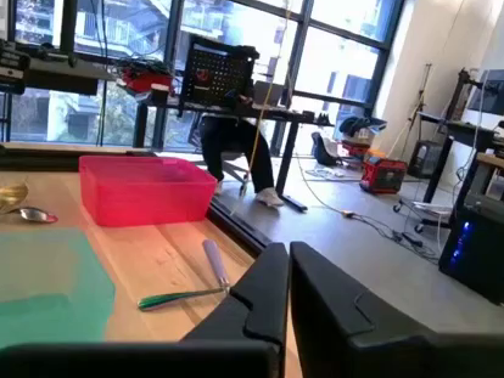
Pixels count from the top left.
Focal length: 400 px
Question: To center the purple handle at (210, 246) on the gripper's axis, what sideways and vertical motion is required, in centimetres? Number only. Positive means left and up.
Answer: (+6.4, -19.2)

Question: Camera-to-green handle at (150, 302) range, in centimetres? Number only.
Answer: 40.1

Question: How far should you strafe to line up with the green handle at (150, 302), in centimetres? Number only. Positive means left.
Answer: +11.3

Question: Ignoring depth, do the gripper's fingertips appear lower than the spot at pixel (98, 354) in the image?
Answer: no

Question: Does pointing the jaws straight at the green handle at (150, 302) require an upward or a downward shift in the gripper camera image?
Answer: down

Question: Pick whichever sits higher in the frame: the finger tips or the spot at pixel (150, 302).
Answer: the finger tips

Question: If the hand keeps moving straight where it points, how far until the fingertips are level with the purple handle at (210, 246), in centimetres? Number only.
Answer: 35.9

